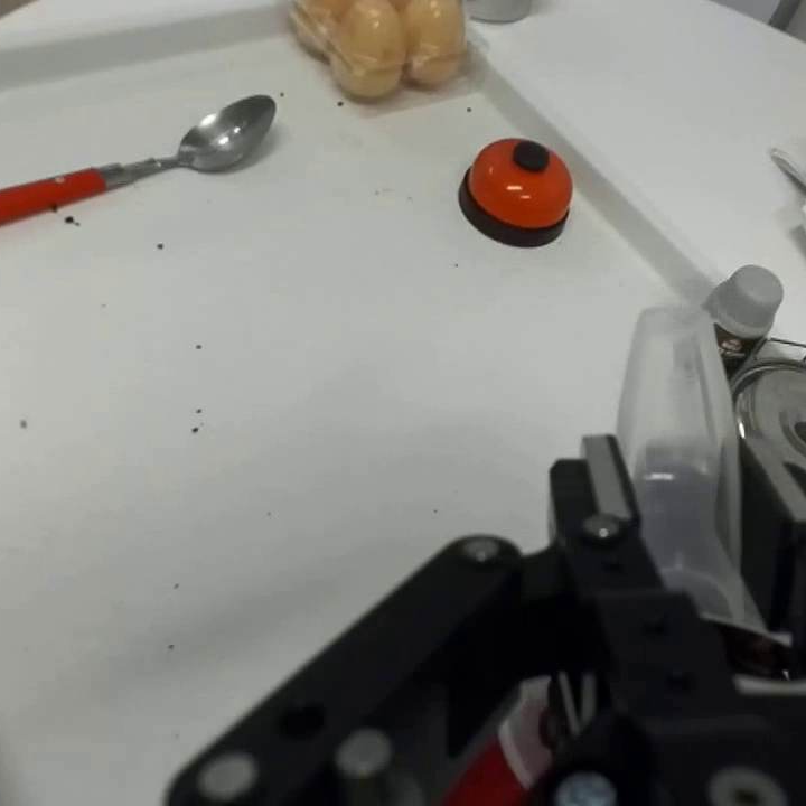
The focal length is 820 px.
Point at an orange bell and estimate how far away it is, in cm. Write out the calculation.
Position in the image: (517, 188)
Endpoints: (468, 171), (567, 213)
Apparent size = √((567 - 468)² + (213 - 171)²) = 108 px
Physical size ≈ 6.5 cm
Depth = focal length · physical size / apparent size = 820 · 6.5 / 108 = 49.4 cm
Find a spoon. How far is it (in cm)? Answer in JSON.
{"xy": [224, 138], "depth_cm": 46.4}
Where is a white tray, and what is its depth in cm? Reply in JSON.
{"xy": [100, 563], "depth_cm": 34.2}
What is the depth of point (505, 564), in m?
0.117
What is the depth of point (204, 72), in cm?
51.3
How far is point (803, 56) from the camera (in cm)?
74.9
